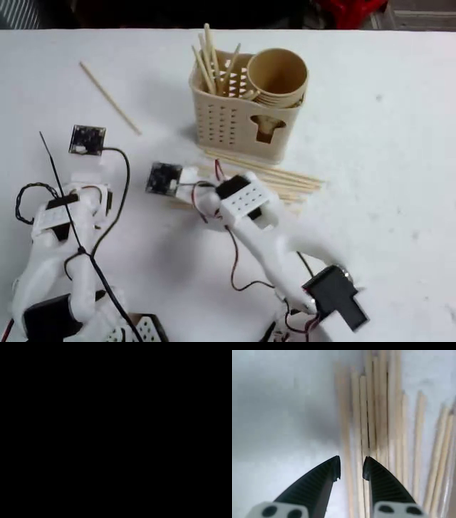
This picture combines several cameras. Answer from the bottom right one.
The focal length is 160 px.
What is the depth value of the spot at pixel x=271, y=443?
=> 13 centimeters
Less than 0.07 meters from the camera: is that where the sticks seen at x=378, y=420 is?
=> no
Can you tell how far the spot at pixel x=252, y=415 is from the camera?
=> 12 centimeters
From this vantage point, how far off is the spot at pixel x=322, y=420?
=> 13 centimeters
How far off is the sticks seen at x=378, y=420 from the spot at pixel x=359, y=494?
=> 7 centimeters
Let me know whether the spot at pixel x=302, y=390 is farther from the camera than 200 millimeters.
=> no
